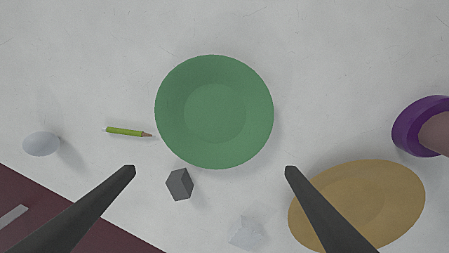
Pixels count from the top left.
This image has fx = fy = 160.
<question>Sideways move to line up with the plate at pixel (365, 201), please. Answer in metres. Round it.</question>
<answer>For the plate at pixel (365, 201): 0.26 m right.</answer>
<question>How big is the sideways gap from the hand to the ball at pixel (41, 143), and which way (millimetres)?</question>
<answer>267 mm left to line up with the ball at pixel (41, 143).</answer>
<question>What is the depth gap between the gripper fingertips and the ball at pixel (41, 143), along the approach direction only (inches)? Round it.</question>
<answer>5 in.</answer>
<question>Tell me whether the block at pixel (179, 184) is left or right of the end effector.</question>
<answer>Confirmed: left.</answer>
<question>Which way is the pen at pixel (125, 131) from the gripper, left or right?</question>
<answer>I'd say left.</answer>
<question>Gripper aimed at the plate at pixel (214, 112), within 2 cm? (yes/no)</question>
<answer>Yes</answer>
